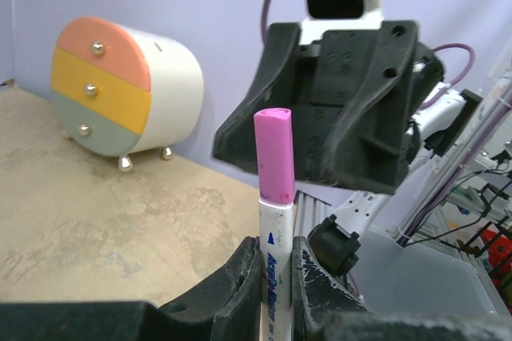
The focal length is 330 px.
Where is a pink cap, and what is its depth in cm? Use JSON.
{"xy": [273, 136], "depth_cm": 10.3}
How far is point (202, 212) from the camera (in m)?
0.672
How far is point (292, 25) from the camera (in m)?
0.207
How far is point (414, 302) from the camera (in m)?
0.713
